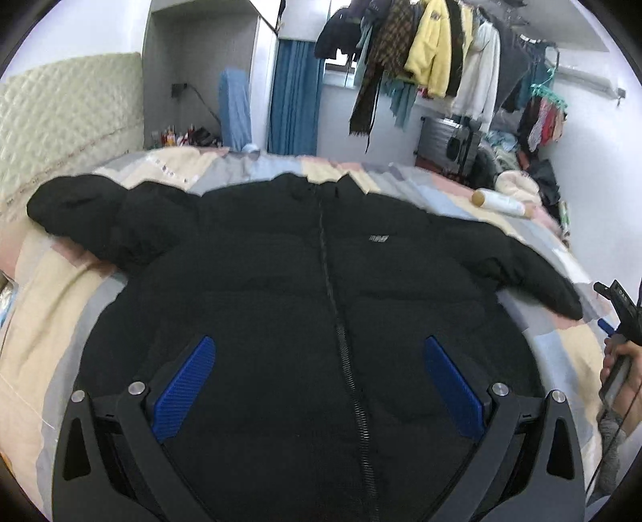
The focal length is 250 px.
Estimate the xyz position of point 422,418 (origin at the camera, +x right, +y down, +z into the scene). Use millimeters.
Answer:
(88, 130, 165)

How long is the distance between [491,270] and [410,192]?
0.389 meters

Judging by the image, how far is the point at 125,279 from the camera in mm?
294

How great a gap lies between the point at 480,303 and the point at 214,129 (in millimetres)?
1393

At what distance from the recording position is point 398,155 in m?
2.101

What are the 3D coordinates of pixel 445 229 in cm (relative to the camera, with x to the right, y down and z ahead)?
(24.9, -6.8, 43.7)

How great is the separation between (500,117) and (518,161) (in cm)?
38.9

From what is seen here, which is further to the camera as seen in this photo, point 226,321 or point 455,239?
point 455,239

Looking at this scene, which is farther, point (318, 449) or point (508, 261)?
point (508, 261)

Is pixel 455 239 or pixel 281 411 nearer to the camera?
pixel 281 411

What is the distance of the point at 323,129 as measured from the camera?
192.7cm

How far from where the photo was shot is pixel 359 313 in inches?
10.57

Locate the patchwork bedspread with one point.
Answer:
(48, 321)

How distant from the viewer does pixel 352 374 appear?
7.91 inches

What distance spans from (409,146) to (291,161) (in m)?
1.774

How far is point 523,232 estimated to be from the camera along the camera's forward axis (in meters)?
0.663

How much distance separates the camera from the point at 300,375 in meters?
0.193

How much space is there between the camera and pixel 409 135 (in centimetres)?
196.9
